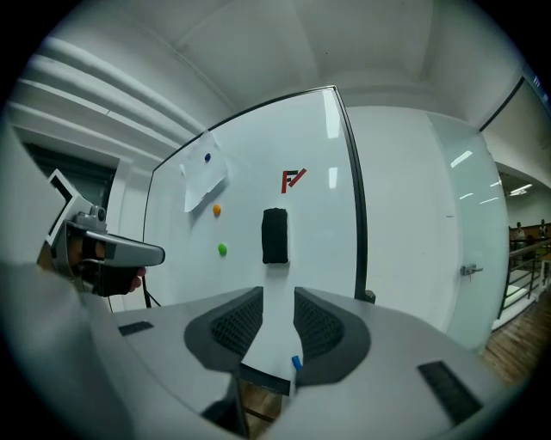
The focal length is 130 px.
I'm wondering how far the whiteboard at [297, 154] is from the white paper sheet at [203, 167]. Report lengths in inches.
14.1in
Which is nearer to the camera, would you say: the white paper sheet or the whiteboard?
The whiteboard.
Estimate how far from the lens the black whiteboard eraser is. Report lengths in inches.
Around 10.3in.
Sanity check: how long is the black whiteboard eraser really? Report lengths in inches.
4.3in end to end.
